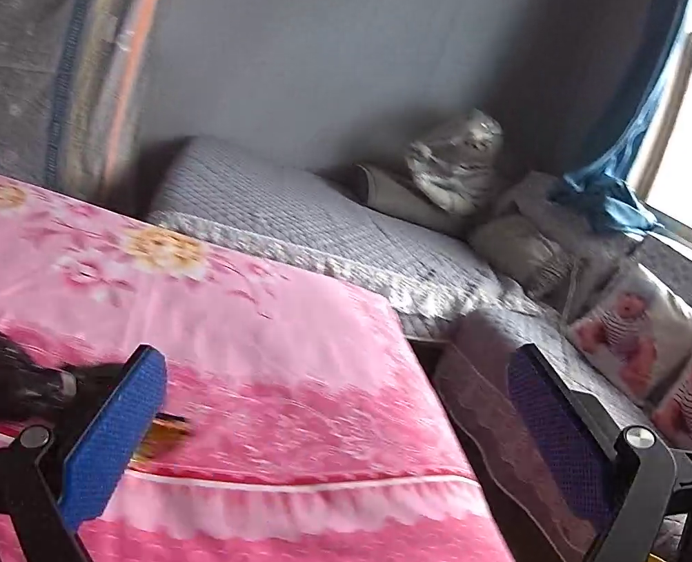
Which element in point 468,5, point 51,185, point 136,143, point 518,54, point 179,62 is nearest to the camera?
point 51,185

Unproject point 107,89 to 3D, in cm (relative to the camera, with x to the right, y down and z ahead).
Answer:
(-76.4, -58.4, 109.0)

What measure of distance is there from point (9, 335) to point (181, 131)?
1642 mm

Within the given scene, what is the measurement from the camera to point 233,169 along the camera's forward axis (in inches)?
58.05

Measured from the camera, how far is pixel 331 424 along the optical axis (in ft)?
1.271

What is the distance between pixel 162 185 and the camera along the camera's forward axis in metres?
1.133

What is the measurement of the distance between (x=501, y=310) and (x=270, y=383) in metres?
1.044

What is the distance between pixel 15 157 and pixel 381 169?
5.211 feet

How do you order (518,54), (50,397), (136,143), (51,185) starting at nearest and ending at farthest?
(50,397)
(51,185)
(136,143)
(518,54)

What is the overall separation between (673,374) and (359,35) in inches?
73.00

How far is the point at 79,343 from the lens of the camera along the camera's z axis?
1.097 ft

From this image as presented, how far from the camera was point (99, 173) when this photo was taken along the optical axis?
1.223 meters

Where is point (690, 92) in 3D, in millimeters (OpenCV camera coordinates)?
(1870, -930, 1539)

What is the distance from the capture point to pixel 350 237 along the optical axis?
1.336m

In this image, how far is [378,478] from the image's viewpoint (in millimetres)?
344

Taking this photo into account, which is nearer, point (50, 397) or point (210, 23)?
point (50, 397)

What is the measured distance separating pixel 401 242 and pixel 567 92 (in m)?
1.592

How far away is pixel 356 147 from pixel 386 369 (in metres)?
1.655

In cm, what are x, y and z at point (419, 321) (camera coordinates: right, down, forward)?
(21.4, 12.1, 123.2)

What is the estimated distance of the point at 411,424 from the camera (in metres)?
0.424

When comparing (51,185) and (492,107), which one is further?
(492,107)

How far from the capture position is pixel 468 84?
1953mm

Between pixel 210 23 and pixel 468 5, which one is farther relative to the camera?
pixel 468 5
